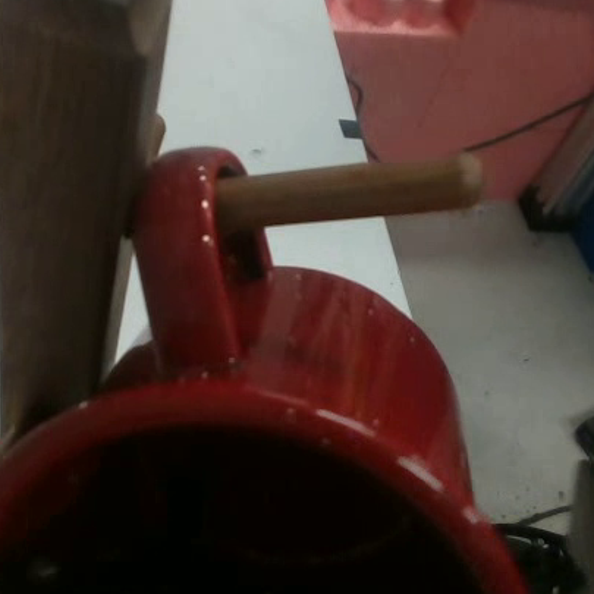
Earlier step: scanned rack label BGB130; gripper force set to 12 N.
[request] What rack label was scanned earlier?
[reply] Rack label BGB130
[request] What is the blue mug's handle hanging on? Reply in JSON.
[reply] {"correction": "the mug is red, not blue", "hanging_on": "a wooden peg"}
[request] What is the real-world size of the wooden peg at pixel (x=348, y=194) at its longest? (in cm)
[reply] 4.3
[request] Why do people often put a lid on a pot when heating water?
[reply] A lid keeps heat and steam in, so the water boils sooner.
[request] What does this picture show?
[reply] It shows a close view of a red mug hanging by its handle on a wooden peg above a white surface.
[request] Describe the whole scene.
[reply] A shiny red mug hangs by its handle from a wooden peg that sticks out of a dark wooden post. Behind it is a long white surface, with a pinkish-red area at the upper right. Some dark cables and a pale floor can be seen on the right side.
